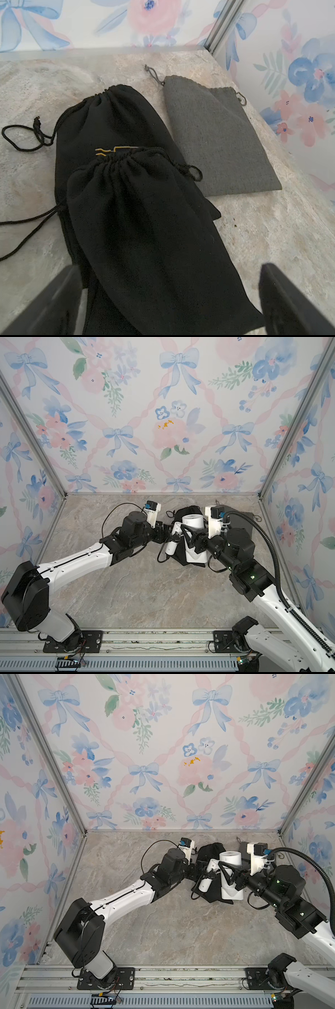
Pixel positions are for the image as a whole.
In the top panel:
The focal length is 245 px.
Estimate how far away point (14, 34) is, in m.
0.409
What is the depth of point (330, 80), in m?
0.537
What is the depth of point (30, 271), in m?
0.256
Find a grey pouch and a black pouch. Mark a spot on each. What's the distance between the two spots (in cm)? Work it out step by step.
Grey pouch: pixel (213, 139), depth ~ 45.8 cm
Black pouch: pixel (148, 234), depth ~ 21.6 cm
Gap in the image plane ~ 12.4 cm
Depth gap = 45.8 - 21.6 = 24.2 cm
Total distance = sqrt(gap in the image plane**2 + depth gap**2) = sqrt(12.4**2 + 24.2**2) = 27.2 cm
